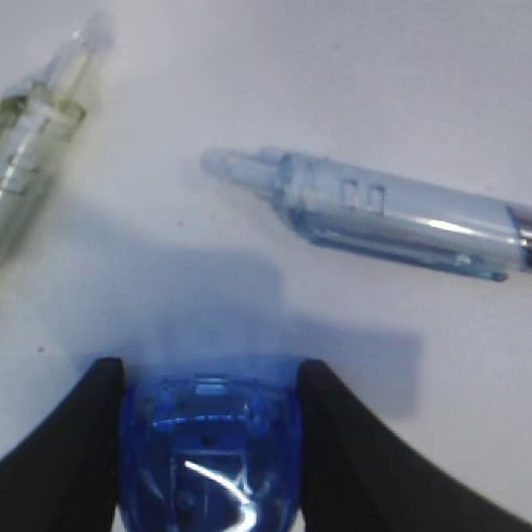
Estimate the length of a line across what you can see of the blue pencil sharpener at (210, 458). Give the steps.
Real span ≈ 3.3 cm
Opposite edges: (119, 458), (300, 458)
Span in pixels = 300 − 119 = 181 px
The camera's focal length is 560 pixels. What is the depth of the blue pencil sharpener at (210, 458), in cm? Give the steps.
Depth = focal length × real span ÷ span in pixels = 560 × 3.3 ÷ 181 = 10.2 cm
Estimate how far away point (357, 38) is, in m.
0.101
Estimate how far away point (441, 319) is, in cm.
11.5
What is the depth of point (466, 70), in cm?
10.2
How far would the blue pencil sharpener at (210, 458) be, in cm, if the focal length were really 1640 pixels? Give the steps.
Depth = focal length × real span ÷ span in pixels = 1640 × 3.3 ÷ 181 = 29.9 cm
